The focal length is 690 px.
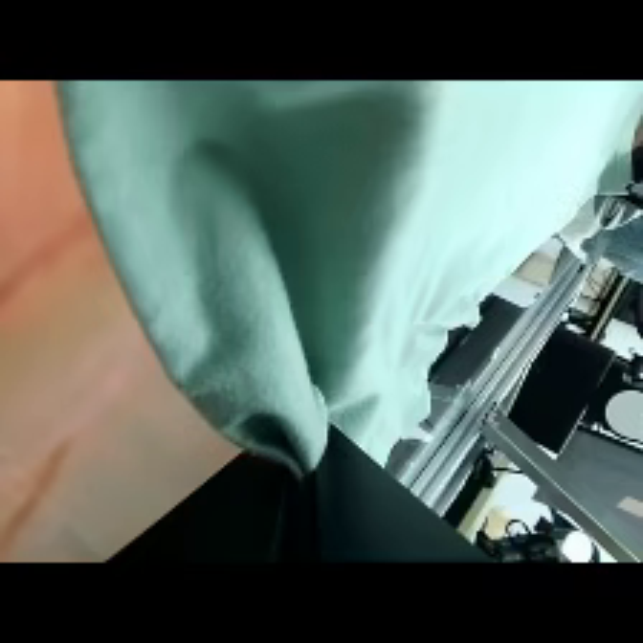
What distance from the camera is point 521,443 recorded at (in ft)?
2.124

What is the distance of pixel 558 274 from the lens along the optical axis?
696 millimetres

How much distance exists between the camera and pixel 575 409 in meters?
0.769

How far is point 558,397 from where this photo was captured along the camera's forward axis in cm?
77.7

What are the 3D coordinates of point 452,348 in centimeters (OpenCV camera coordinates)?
(12.4, 1.3, 56.1)

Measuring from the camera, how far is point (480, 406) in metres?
0.666

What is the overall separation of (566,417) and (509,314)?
0.227 metres

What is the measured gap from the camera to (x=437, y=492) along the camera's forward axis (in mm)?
594

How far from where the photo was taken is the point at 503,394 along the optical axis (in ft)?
2.255

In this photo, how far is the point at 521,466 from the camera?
2.095ft

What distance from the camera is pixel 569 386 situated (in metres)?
0.767

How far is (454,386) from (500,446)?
0.147 metres

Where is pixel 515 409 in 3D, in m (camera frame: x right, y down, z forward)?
(0.253, 0.090, 0.811)

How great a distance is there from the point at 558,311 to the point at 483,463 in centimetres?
19.5

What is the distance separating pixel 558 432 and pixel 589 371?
8.0cm

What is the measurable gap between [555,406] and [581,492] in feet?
0.574

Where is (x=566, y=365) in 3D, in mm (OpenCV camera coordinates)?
(297, 37, 766)
